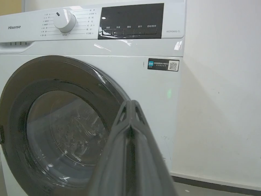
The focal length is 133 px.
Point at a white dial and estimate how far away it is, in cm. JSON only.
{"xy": [64, 20], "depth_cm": 32.6}
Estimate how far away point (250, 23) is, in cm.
64.5
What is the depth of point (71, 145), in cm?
45.1
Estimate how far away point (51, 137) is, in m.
0.457
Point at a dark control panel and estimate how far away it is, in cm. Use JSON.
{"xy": [130, 20], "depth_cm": 30.3}
